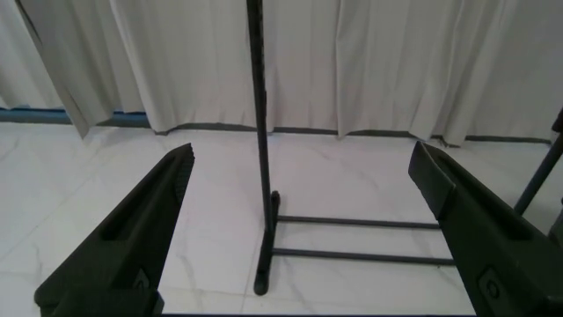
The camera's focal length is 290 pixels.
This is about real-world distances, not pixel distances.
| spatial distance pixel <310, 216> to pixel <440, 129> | 3ft |
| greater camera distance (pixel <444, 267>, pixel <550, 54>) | Pixel <550, 54> |
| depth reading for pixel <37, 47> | 4ft |
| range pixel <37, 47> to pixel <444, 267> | 6ft |
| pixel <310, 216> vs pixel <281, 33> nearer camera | Pixel <310, 216> |
